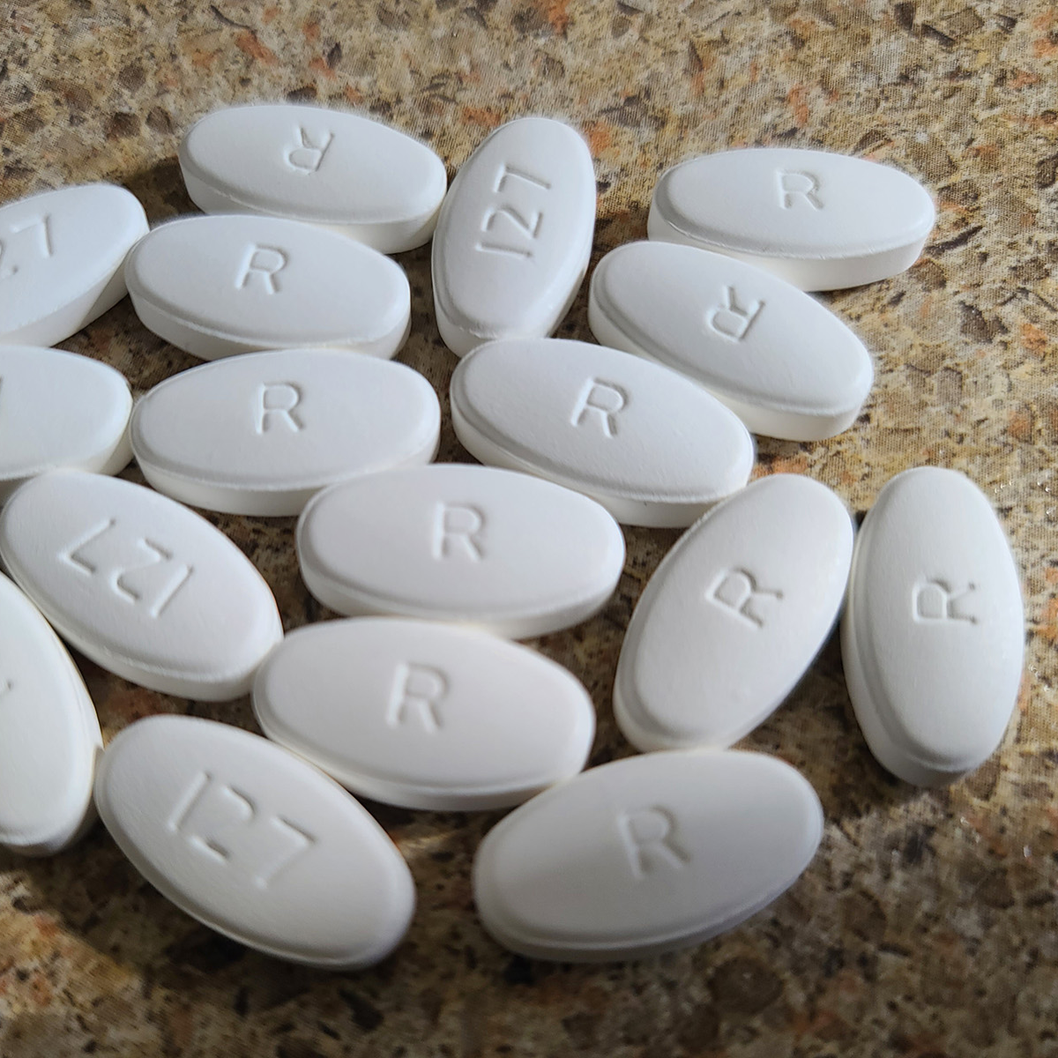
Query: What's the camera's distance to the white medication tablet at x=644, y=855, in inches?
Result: 3.7 inches
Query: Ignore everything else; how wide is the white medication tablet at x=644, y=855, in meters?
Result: 0.011 meters
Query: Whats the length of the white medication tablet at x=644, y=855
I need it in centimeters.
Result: 1.9 centimeters
